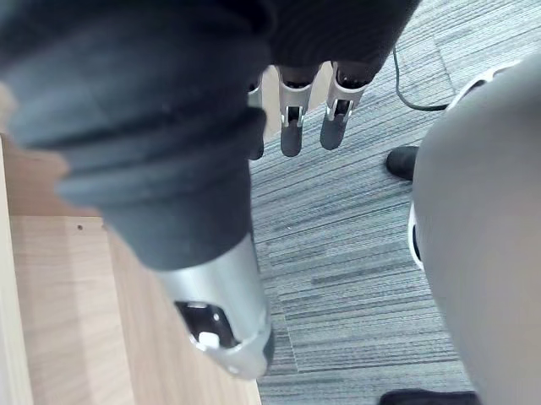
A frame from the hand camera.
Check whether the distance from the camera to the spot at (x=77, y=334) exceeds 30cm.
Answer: Yes
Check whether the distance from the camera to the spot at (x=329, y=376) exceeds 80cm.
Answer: No
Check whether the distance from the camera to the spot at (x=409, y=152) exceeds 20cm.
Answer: Yes
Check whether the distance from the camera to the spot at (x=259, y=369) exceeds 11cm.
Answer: No
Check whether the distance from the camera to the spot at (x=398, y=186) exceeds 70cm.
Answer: No
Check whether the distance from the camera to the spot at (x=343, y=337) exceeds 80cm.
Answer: No
